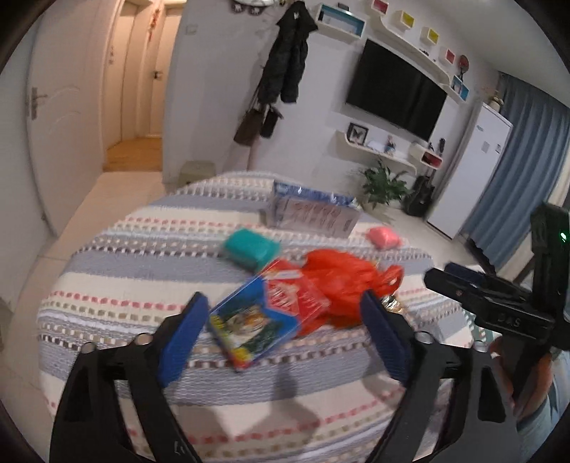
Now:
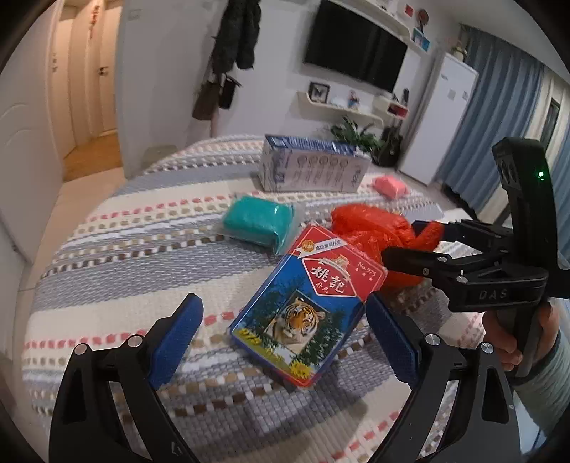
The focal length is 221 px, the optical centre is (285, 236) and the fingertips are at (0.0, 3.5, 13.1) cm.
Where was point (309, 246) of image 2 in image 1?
[273, 273]
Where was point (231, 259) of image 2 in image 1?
[223, 272]
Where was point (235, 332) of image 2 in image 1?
[210, 318]
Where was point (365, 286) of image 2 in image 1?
[305, 310]
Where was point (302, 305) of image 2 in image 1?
[257, 311]
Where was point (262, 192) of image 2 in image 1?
[263, 227]
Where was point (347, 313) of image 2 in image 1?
[286, 325]
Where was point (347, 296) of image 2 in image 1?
[290, 313]
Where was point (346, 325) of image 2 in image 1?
[283, 333]
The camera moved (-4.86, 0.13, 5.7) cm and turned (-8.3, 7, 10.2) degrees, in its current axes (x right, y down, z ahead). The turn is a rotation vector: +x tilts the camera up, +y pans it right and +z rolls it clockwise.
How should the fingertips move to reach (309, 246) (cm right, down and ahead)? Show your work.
Same point in image 1: (273, 273)
Lens distortion: small
Corrected for the turn = (273, 273) rotated by (8.3, -7, -10.2) degrees = (250, 245)
Disparity in x = 250 - 309 = -59 px
Pixels from centre = 250 - 285 = -35 px
Depth = (focal length · move right - pixels from centre · move ahead) / disparity = (221 · (-4.86) - (-35) · 5.7) / (-59) = (-1074.06 - (-199.5)) / (-59) = -874.56 / (-59) = 14.8 cm
Right of the camera = (x - centre x) · depth / focal length = (309 - 285) · 14.8 / 221 = 1.6 cm
Down from the camera = (y - centre y) · depth / focal length = (246 - 236) · 14.8 / 221 = 0.7 cm
Offset = (right, down, depth) - fingertips = (1.6, 0.7, 14.8) - (0.0, 3.5, 13.1) = (1.6, -2.8, 1.7) cm
Between the fingers? no
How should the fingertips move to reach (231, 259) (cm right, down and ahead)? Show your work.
Same point in image 1: (223, 272)
Lens distortion: small
Corrected for the turn = (223, 272) rotated by (8.3, -7, -10.2) degrees = (199, 254)
Disparity in x = 199 - 231 = -32 px
Pixels from centre = 199 - 285 = -86 px
Depth = (focal length · move right - pixels from centre · move ahead) / disparity = (221 · (-4.86) - (-86) · 5.7) / (-32) = (-1074.06 - (-490.2)) / (-32) = -583.86 / (-32) = 18.2 cm
Right of the camera ≈ -4.6 cm
Down from the camera ≈ 2.0 cm
Offset = (right, down, depth) - fingertips = (-4.6, 2.0, 18.2) - (0.0, 3.5, 13.1) = (-4.6, -1.5, 5.1) cm
Between the fingers? no
